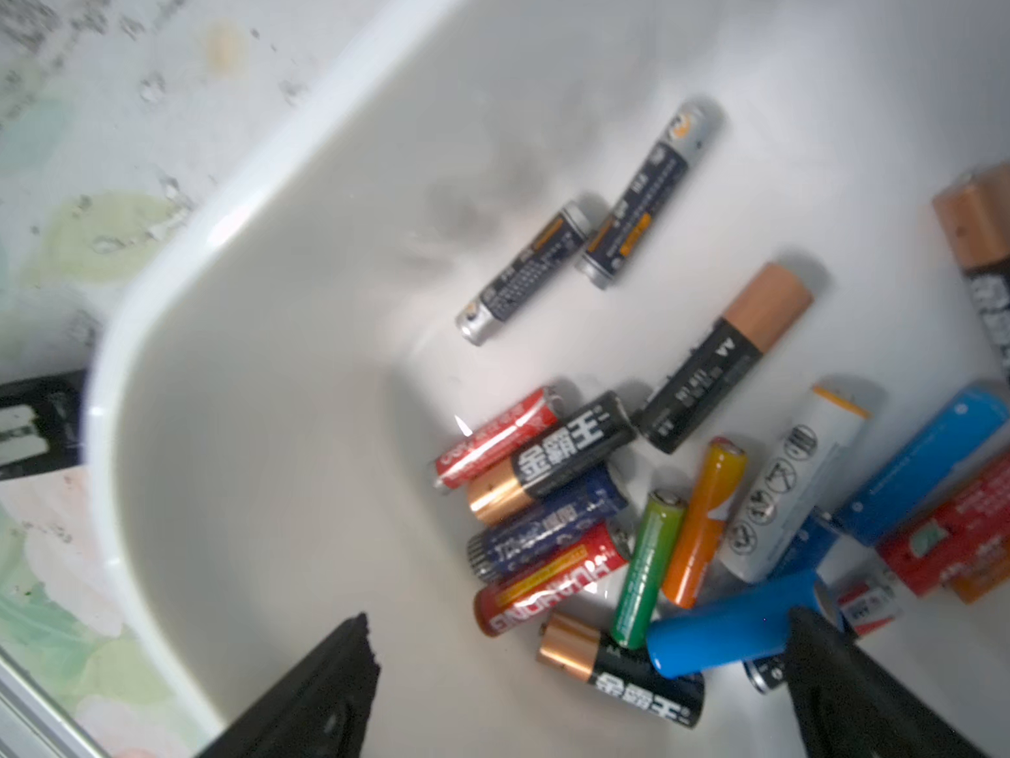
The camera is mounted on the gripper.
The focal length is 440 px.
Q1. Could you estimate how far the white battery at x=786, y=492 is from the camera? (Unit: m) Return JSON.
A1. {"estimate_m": 0.12}

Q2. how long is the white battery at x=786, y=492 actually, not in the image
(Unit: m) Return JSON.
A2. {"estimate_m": 0.05}

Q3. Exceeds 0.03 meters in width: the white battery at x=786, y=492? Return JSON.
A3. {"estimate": false}

